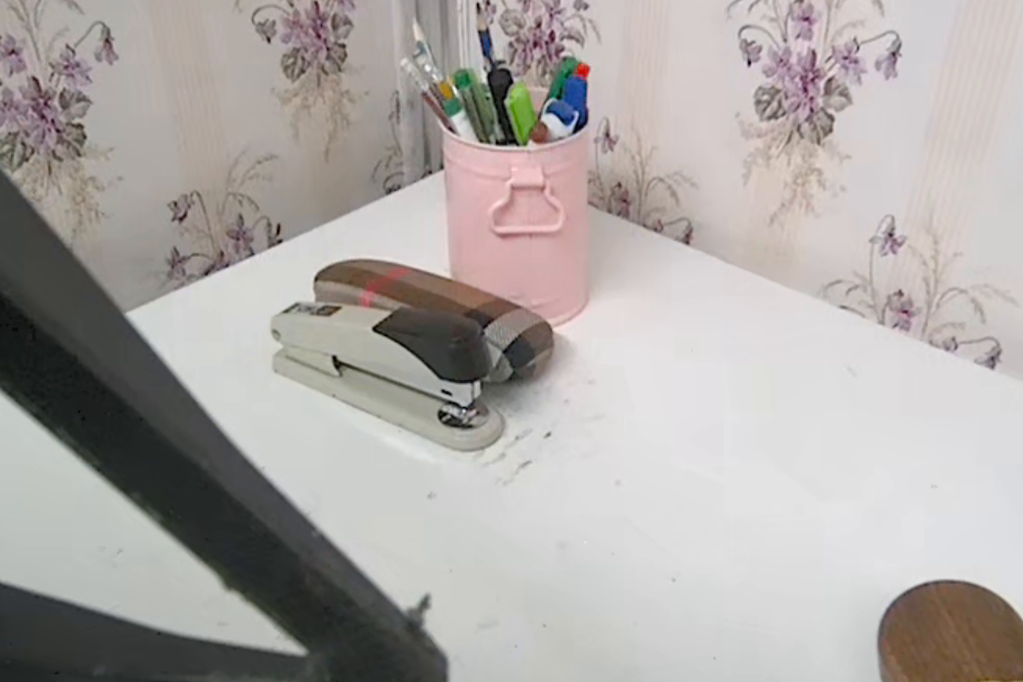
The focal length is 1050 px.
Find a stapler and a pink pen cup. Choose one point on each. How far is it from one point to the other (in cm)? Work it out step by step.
Stapler: at (404, 363), depth: about 57.3 cm
Pink pen cup: at (509, 188), depth: about 60.8 cm
Difference in the image plane: about 11.2 cm
Depth difference = 60.8 - 57.3 = 3.5 cm
Straight-line distance = sqrt(difference in the image plane^2 + depth difference^2) = sqrt(11.2^2 + 3.5^2) = 11.7 cm
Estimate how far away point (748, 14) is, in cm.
68.8
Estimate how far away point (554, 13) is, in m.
0.792
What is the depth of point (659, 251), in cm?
75.4
